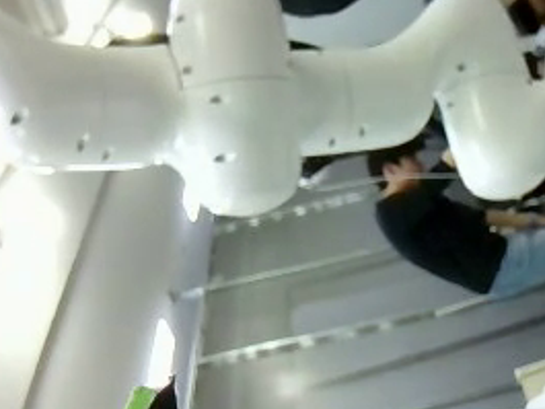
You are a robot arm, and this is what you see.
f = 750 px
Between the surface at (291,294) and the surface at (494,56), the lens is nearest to the surface at (494,56).
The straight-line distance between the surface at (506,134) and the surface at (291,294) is 3.58 m.
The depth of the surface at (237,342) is 4.07 m.
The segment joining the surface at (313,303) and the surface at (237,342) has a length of 0.49 m.
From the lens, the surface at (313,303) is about 4.21 m away.
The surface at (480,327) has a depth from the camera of 3.89 m.
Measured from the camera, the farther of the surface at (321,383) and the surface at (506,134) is the surface at (321,383).
